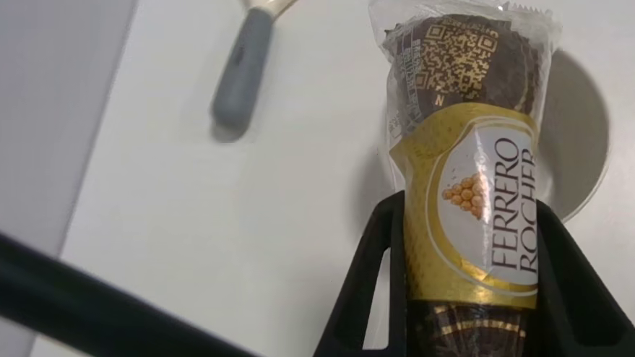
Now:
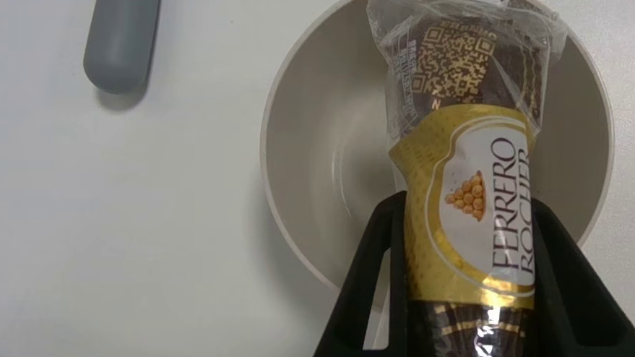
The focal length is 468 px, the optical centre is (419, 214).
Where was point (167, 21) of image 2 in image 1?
[267, 82]
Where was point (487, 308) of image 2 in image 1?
moved
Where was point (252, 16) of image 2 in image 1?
[328, 80]
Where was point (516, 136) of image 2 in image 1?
moved
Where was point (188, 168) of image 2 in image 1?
[271, 183]
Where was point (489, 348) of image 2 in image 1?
moved
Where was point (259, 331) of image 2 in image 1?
[313, 306]
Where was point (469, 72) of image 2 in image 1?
moved
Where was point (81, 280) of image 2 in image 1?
[179, 264]
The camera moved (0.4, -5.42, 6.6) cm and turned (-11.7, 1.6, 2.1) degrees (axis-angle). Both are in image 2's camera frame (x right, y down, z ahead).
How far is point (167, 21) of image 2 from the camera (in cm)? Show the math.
Match in image 1: (267, 82)
Lens distortion: small
Without the rotation = (267, 82) rotated by (11.7, -1.6, -2.1) degrees = (232, -24)
Shift in x = 232 - 167 = 65 px
Pixels from centre = 232 - 419 = -187 px
Depth = (focal length × move right - pixels from centre × move ahead) / shift = (468 × 0.4 - (-187) × 6.6) / 65 = (187.2 - (-1234.2)) / 65 = 1421.4 / 65 = 21.9 cm
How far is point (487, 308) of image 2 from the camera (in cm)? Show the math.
Match in image 1: it moved, so can't triangulate
Depth ≈ 8.3 cm
